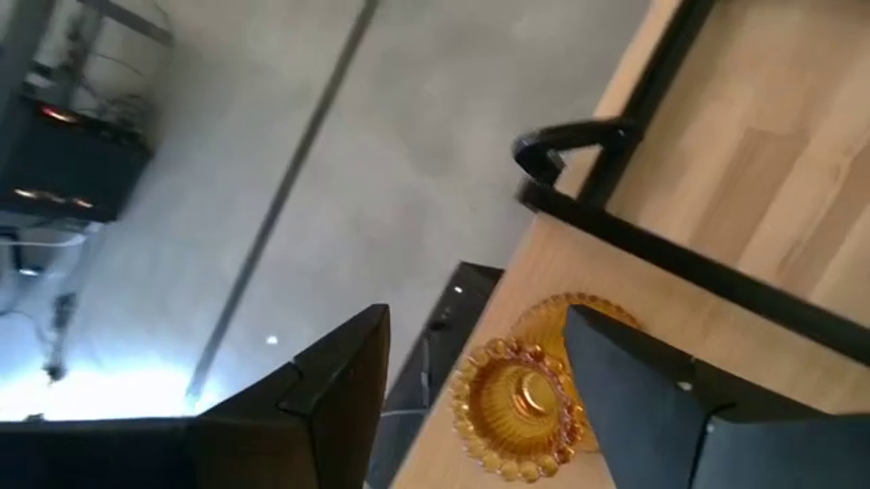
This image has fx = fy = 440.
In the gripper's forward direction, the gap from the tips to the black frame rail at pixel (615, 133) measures 233 mm.
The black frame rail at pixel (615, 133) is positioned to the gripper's right.
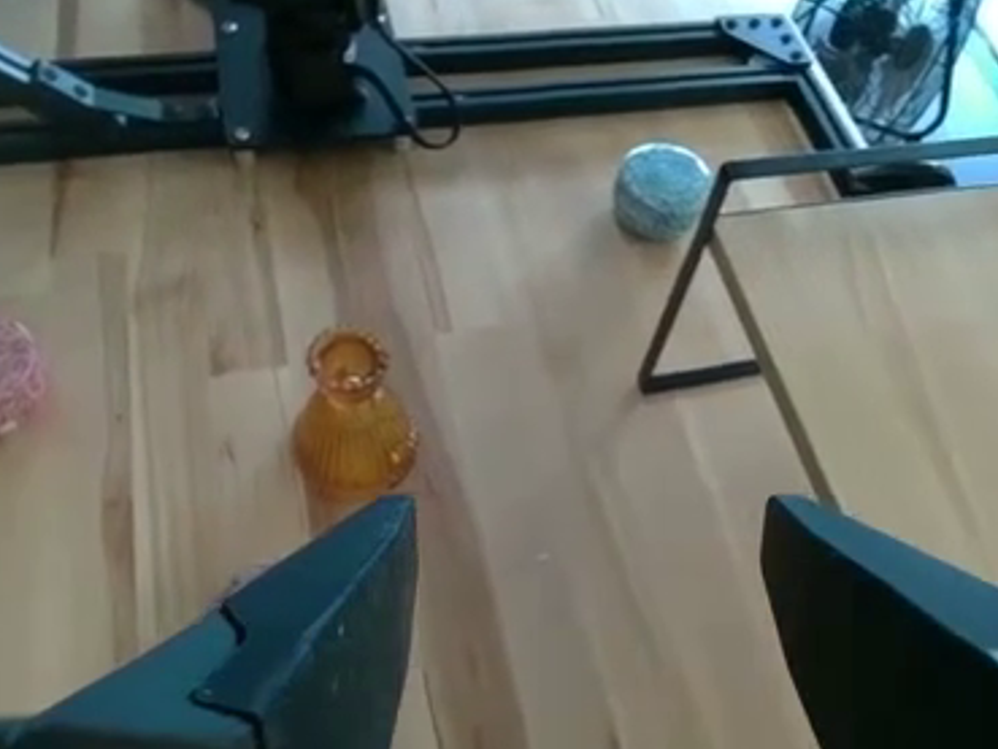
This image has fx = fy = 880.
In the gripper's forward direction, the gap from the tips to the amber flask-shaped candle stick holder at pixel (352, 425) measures 319 mm.
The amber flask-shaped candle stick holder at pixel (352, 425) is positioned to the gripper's left.
